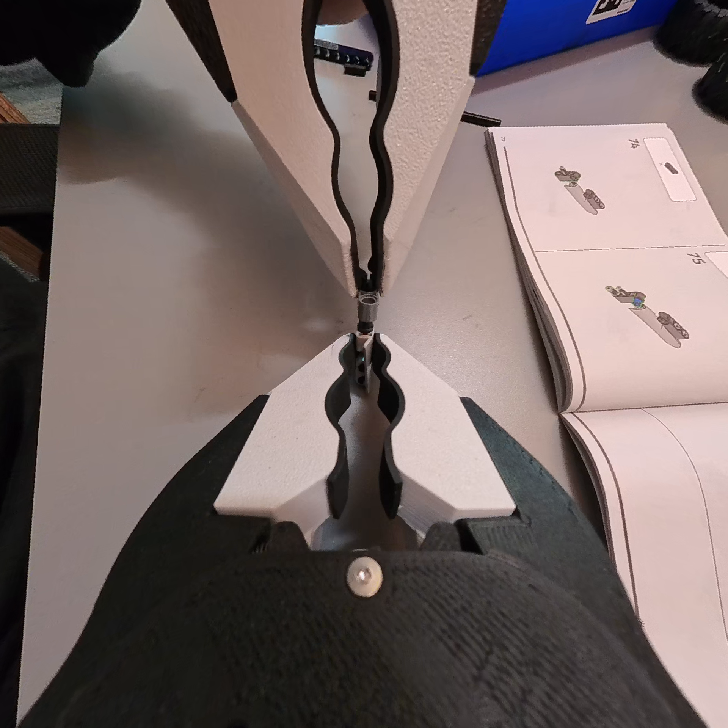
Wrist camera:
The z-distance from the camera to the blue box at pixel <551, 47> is 23.0 cm.
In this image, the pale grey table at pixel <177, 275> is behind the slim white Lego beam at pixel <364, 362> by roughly 3.6 cm.
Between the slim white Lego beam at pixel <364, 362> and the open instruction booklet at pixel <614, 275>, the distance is 14.7 cm.
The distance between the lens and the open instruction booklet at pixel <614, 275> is 16.7 cm.
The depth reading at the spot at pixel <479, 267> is 17.8 cm.
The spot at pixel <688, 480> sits 12.8 cm from the camera.
